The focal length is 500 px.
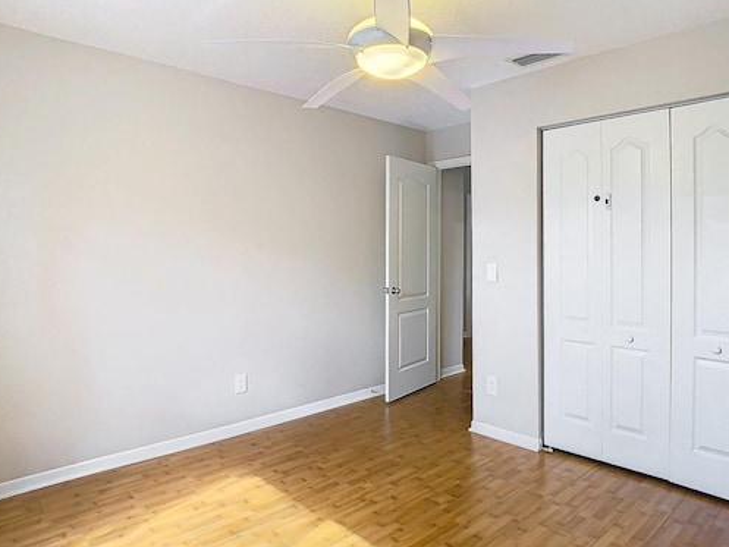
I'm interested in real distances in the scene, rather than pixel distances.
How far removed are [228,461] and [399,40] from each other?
270 centimetres

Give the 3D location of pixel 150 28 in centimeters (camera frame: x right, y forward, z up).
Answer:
(-115, 278, 132)

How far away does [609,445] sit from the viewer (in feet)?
9.78

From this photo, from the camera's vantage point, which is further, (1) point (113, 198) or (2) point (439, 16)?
(1) point (113, 198)

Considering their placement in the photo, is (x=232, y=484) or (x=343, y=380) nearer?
(x=232, y=484)

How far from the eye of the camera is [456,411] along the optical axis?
13.5 ft

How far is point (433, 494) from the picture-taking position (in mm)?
2710

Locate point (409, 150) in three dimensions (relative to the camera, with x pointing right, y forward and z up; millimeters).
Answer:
(457, 4890, 1211)

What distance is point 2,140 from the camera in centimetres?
278

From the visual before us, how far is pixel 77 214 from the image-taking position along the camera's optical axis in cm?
302

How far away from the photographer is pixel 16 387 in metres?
2.86

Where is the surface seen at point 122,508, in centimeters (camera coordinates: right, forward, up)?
(-124, 269, -121)

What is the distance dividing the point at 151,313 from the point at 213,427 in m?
0.93

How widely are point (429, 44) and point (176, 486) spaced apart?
266 centimetres

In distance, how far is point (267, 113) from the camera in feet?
12.6

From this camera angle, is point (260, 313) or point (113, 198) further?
point (260, 313)

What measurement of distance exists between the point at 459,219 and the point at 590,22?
3.21 metres

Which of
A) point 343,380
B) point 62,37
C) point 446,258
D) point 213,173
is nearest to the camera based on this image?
point 62,37

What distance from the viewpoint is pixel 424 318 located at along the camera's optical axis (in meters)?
4.77

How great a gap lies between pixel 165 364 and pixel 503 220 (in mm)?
2464

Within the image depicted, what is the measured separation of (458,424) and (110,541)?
7.68ft

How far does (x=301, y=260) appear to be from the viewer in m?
4.08

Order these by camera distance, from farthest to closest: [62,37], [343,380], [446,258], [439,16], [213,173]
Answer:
[446,258] → [343,380] → [213,173] → [62,37] → [439,16]
